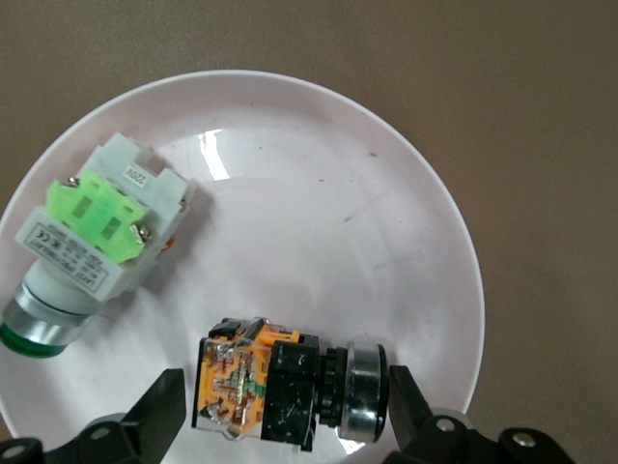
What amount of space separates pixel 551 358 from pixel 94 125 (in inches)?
7.90

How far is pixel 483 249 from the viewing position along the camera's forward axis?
15.3cm

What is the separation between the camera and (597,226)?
0.15m

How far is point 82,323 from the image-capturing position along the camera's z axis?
0.14 metres

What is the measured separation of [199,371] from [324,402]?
0.147 ft

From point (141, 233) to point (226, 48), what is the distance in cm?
8.1

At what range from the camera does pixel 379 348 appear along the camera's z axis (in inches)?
5.42

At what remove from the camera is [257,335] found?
139mm

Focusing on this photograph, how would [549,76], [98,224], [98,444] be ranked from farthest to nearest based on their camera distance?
[549,76], [98,224], [98,444]

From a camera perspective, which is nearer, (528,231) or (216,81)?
(216,81)

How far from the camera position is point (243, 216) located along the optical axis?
151mm

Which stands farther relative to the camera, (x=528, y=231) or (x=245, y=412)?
(x=528, y=231)

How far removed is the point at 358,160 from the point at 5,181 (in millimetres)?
145

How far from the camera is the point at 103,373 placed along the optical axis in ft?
0.51

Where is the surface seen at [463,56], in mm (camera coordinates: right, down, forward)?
(61, -72, 149)

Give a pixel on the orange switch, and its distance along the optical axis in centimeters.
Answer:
(291, 384), 12.8 centimeters

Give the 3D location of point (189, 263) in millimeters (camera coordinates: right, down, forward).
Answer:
(-50, 11, 153)

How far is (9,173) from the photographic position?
15.2 centimetres
